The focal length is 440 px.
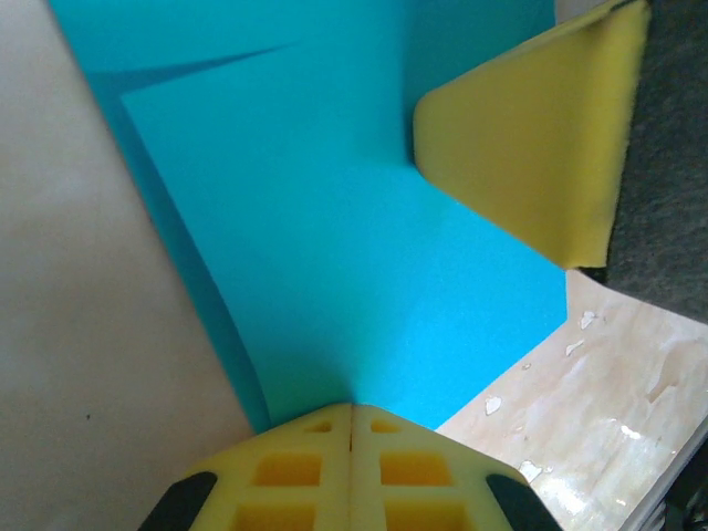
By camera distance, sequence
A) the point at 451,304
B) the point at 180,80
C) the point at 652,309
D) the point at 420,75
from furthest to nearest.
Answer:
the point at 652,309, the point at 451,304, the point at 420,75, the point at 180,80

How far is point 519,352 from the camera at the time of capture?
0.408ft

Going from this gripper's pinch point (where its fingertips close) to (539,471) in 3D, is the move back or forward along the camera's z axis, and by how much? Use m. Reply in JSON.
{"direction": "forward", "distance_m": 0.058}

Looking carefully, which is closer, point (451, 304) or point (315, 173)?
point (315, 173)

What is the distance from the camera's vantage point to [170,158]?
0.062 m

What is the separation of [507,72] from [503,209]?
2.0 cm

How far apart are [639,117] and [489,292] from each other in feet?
0.207

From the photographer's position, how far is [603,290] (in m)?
0.145

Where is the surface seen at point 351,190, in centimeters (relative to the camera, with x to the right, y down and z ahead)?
(0.1, -1.4, 8.0)

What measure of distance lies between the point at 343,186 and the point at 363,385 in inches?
1.69

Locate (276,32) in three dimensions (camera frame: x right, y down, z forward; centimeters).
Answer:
(-1.1, -3.6, 6.6)

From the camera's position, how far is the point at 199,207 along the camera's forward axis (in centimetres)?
6.6

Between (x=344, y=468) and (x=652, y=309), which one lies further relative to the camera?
(x=652, y=309)

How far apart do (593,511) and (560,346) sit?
106mm

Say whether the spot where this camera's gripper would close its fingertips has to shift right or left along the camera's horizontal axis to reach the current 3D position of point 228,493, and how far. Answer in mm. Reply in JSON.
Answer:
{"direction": "left", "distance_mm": 17}

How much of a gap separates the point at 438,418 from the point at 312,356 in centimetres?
4.5

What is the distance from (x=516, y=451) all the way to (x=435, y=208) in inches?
3.64

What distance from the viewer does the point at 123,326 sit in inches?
2.54

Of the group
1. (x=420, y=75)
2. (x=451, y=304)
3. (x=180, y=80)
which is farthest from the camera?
(x=451, y=304)

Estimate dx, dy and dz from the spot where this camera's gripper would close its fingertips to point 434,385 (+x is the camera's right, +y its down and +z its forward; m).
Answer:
(0.021, -0.006, 0.013)

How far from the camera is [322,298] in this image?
8.3cm

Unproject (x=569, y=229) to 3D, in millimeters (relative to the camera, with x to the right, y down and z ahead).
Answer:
(31, -6, 61)

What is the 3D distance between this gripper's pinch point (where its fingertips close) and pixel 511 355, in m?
0.055

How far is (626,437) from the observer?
19.1cm

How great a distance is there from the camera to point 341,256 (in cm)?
8.2

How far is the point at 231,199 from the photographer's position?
0.068 m
